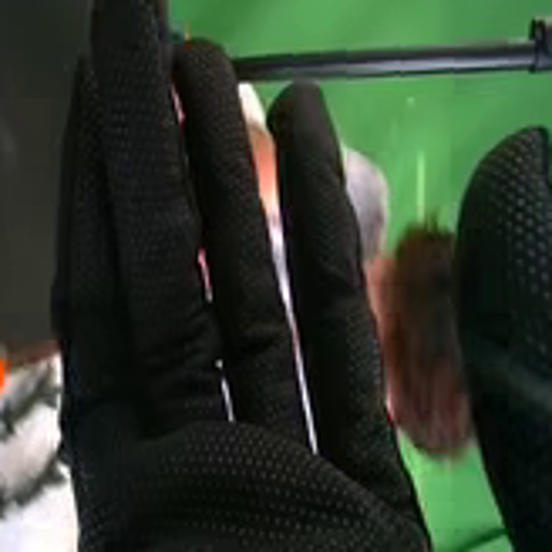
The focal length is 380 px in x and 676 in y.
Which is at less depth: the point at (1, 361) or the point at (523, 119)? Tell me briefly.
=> The point at (1, 361) is the nearer one.
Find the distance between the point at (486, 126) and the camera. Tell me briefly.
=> I'd estimate 129.9 centimeters.
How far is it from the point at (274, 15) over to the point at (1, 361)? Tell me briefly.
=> I'd say 99.9 centimeters.
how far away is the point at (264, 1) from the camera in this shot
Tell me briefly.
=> The camera is 107.5 centimeters from the point at (264, 1).
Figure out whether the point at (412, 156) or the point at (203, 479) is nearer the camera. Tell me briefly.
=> The point at (203, 479) is closer.
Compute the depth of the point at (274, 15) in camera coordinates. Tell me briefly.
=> I'd estimate 109.6 centimeters.
